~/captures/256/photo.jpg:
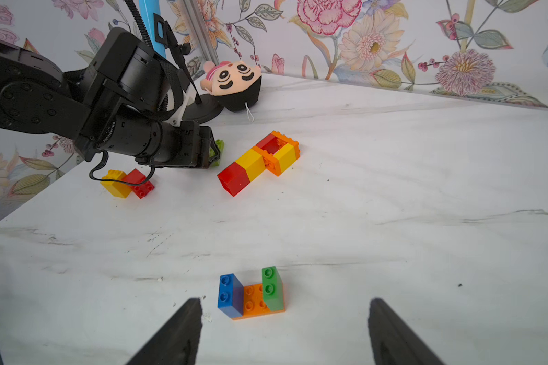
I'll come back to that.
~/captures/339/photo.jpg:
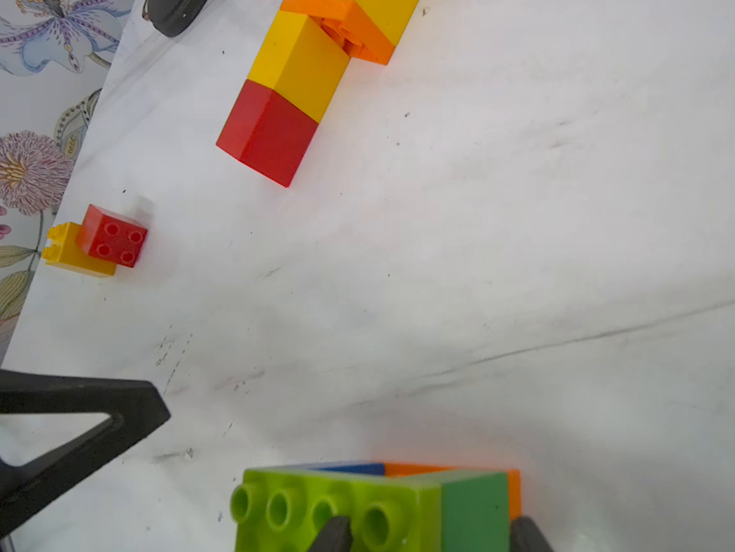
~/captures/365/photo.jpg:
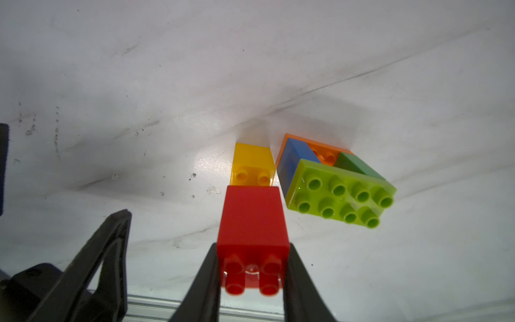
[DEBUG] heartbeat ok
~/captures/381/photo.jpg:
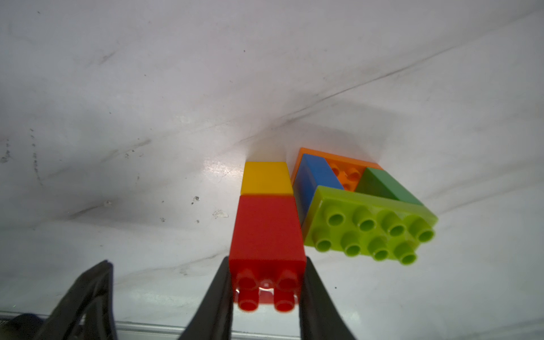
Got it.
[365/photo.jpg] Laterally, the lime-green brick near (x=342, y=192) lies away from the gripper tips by 55 millimetres to the right.
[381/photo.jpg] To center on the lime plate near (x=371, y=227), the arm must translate right.
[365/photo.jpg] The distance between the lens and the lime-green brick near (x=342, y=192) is 110 millimetres.
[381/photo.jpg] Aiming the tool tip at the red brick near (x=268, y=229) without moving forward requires 0 millimetres to the right and 25 millimetres up.
